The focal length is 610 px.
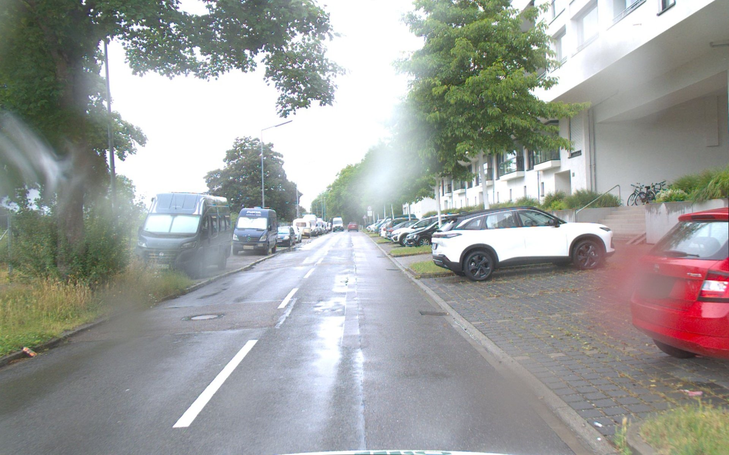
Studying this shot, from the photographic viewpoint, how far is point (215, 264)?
77.3 feet

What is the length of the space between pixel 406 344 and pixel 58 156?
324 inches

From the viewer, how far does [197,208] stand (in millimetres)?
20322

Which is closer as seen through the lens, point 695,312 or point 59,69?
point 695,312

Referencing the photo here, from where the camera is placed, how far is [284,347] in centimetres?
761

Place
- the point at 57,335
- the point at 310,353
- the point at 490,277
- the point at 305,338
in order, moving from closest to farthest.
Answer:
1. the point at 310,353
2. the point at 305,338
3. the point at 57,335
4. the point at 490,277

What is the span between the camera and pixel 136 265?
13303 millimetres

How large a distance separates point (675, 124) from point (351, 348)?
95.5 ft

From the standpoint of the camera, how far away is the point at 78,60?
12.4 m

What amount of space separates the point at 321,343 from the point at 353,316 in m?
2.06

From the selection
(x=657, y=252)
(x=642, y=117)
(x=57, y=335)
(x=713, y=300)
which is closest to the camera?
(x=713, y=300)

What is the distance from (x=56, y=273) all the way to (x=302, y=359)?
23.3 feet

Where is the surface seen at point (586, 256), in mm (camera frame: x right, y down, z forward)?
(5334, 772, 15115)

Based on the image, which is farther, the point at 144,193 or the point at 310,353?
the point at 144,193

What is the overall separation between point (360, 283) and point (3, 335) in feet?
27.4

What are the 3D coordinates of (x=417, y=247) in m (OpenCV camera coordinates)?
(2.26, 1.08, 29.43)

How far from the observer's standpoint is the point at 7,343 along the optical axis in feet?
26.6

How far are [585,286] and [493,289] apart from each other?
1.85 m

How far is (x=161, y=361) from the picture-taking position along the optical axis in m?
7.10

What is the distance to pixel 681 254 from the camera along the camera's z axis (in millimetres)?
5456

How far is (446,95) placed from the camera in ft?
54.5

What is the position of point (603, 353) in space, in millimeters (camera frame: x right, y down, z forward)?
(2545, 1352, 6689)

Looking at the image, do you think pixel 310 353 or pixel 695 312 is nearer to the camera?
pixel 695 312
